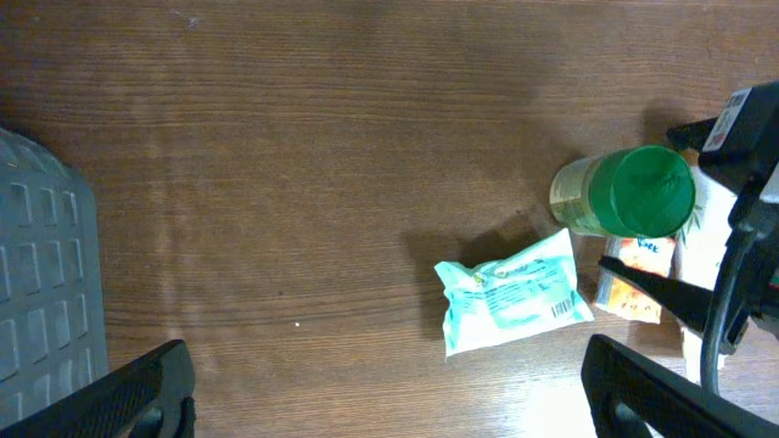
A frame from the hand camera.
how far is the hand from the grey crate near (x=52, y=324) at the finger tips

24 cm

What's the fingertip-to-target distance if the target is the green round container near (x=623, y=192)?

24 cm

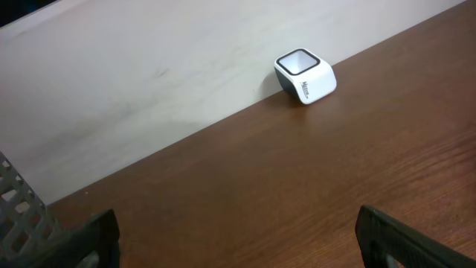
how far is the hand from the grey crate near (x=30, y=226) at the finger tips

34 cm

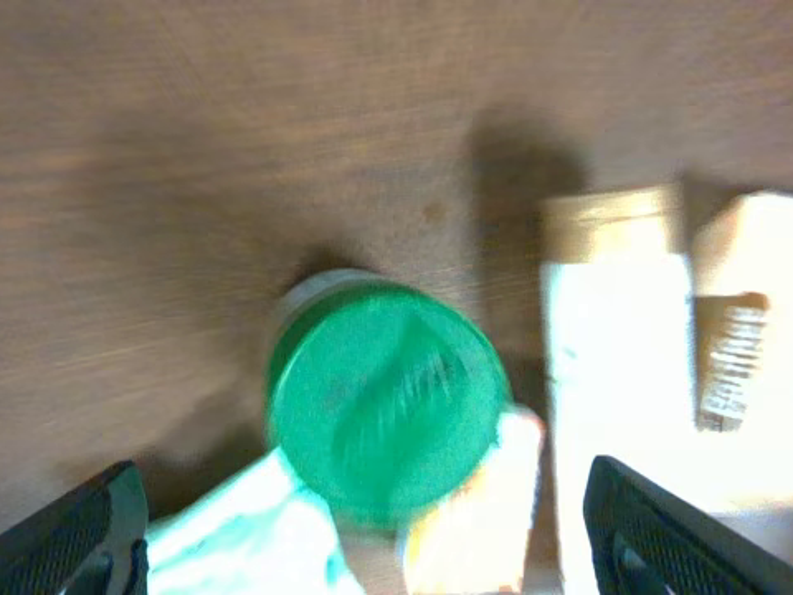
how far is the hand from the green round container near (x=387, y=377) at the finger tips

5 cm

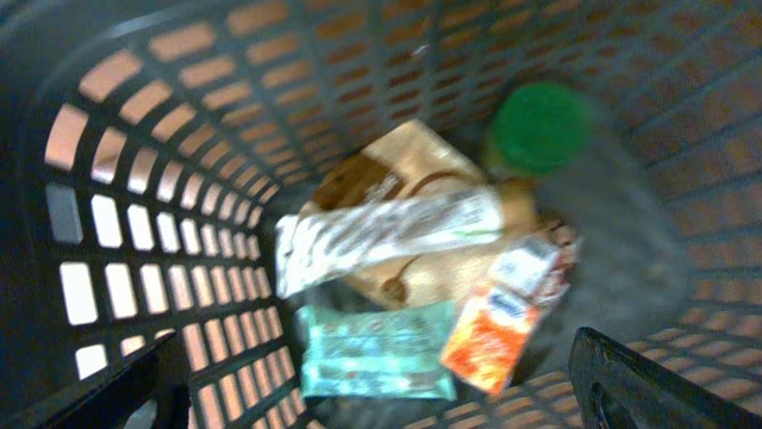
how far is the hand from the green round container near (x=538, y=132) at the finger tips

26 cm

